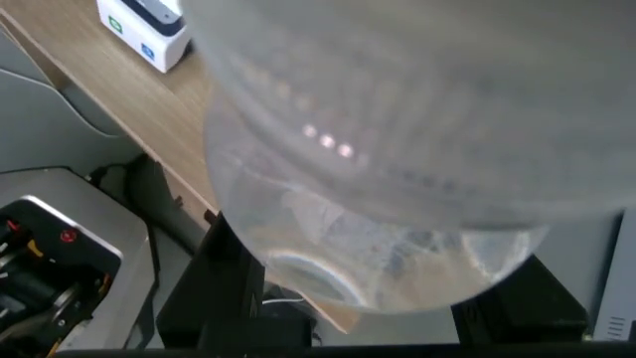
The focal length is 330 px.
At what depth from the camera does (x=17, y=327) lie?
2.278 ft

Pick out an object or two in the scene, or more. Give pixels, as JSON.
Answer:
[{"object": "jar", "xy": [398, 149]}]
